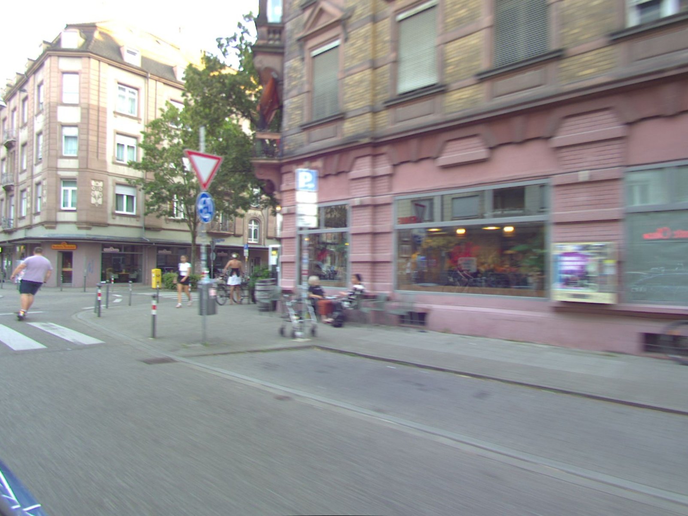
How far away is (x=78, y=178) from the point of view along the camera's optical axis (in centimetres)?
2853

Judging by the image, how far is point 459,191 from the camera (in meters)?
9.29

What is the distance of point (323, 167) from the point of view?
11.7 m

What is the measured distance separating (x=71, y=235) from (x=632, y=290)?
1237 inches

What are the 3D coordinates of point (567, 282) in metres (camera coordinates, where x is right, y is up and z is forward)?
(3.91, -0.41, 7.54)

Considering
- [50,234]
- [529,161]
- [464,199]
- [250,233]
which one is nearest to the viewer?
[529,161]

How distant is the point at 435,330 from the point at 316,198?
3.79m

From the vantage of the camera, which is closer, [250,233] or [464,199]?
[464,199]

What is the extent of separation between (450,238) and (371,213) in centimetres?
561

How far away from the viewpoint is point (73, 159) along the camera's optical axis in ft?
93.7

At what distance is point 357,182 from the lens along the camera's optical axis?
35.9ft

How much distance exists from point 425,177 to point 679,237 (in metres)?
4.78

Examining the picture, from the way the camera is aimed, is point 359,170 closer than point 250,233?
Yes

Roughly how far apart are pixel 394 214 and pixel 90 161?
26497 millimetres

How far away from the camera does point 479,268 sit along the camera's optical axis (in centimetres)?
1410

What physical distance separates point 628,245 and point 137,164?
25561mm

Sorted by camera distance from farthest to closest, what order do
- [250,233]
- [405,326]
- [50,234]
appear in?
[250,233] → [50,234] → [405,326]

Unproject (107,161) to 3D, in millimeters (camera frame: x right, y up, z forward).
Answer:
(-16507, 6563, 29693)

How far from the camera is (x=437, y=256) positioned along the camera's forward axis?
12.7 meters

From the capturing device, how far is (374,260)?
34.8 ft

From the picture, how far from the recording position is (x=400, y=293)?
1015 cm

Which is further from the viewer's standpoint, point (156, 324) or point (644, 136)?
point (156, 324)

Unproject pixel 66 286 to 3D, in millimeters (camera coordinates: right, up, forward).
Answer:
(-18633, -1869, 28571)
